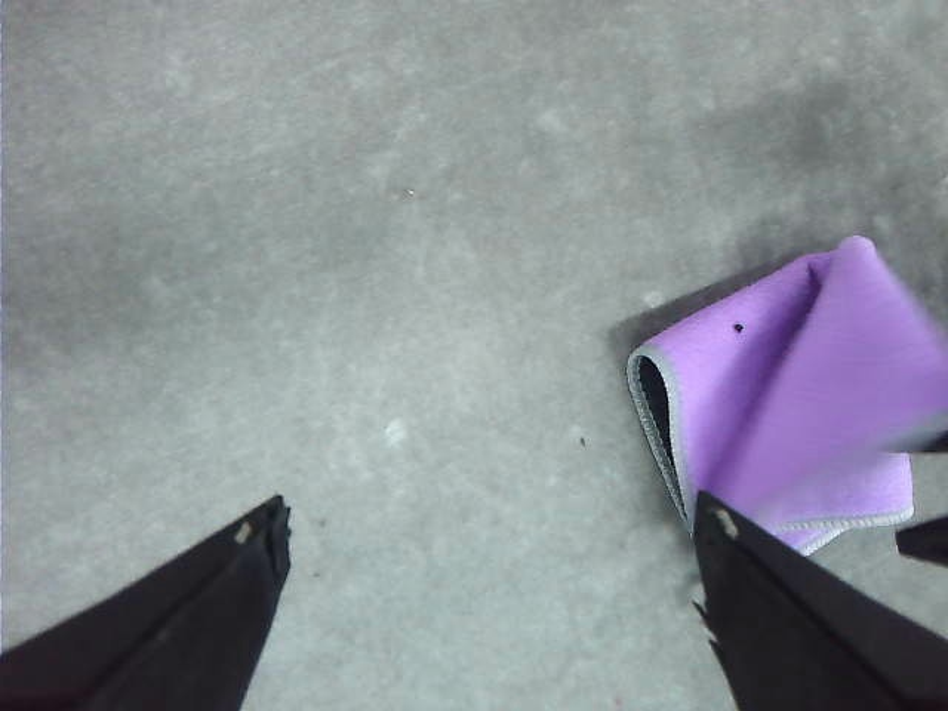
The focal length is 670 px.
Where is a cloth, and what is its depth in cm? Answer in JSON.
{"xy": [785, 399], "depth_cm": 27.9}
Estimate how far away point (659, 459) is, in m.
0.297
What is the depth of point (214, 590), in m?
0.093
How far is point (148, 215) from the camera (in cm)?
24.9
